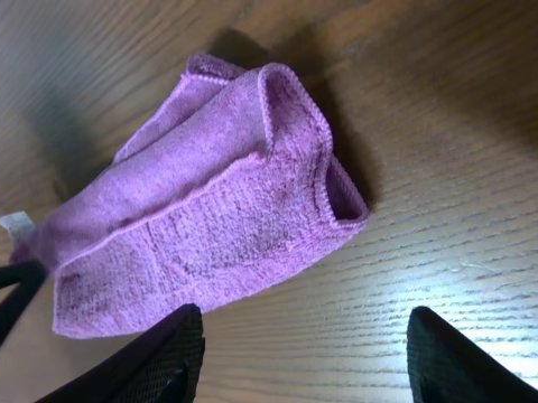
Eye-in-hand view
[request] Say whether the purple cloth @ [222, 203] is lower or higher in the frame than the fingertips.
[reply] The purple cloth @ [222, 203] is higher in the frame.
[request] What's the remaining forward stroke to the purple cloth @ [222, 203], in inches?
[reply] Ignoring sideways offset, the purple cloth @ [222, 203] is ahead of the fingertips along the gripper's axis by 5 inches.
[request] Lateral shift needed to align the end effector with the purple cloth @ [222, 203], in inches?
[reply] The lateral shift required before the jaws line up with the purple cloth @ [222, 203] is 2 inches to the left.
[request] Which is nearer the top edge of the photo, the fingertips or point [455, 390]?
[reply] The fingertips are nearer the top of the photo than point [455, 390].
